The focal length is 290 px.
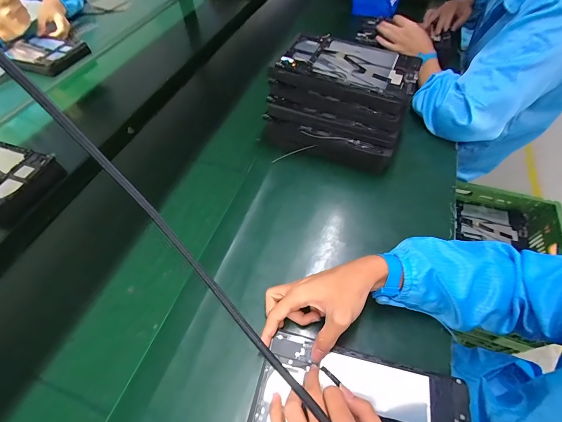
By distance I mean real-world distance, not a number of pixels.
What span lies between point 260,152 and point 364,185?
221 millimetres

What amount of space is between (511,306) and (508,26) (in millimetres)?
492

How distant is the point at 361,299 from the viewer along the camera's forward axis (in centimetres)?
35.1

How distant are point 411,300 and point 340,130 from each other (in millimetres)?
309

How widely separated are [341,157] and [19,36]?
994mm

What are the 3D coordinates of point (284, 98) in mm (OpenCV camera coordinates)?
(7, -210, 537)

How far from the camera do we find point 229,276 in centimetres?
43.1

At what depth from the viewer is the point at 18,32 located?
817mm

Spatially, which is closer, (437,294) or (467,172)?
(437,294)

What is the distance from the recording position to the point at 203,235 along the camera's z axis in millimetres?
525

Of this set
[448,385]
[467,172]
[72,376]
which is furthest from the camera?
[467,172]

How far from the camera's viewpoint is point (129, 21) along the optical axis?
40.61 inches

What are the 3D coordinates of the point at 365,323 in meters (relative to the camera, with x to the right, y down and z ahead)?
(0.120, 0.160, 0.410)

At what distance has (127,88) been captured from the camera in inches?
50.19

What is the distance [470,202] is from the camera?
904 mm

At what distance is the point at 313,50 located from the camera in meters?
0.539

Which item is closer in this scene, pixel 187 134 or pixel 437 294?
pixel 437 294

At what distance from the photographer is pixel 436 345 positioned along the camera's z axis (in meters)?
0.393

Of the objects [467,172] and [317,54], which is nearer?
[317,54]

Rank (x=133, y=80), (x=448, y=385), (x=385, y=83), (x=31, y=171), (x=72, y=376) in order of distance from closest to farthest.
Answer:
(x=448, y=385) → (x=72, y=376) → (x=385, y=83) → (x=31, y=171) → (x=133, y=80)

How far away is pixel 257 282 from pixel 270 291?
2.8cm

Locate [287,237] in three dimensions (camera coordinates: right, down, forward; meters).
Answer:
(0.012, 0.046, 0.495)

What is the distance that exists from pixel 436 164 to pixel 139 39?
1.225 meters
